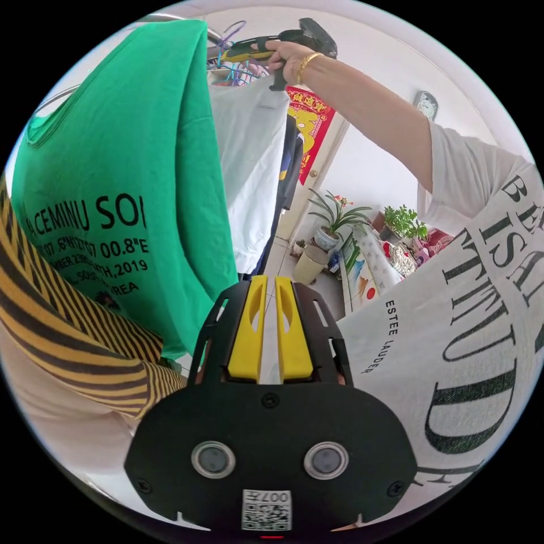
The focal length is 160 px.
### From the camera, how far is the surface at column 253, row 403?
A: 4.5 centimeters
B: 3.2 centimeters
A: 4.5 centimeters

